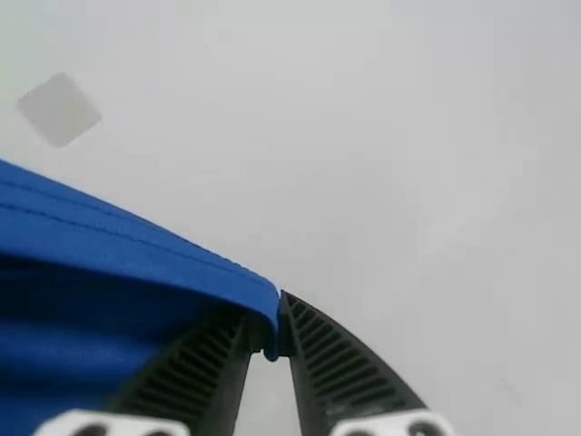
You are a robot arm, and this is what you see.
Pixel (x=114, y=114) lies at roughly 42.9cm from the camera.
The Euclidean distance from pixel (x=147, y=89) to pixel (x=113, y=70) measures 4.3cm.
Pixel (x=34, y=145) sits 43.6cm from the camera.
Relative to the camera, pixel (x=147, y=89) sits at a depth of 42.5cm.
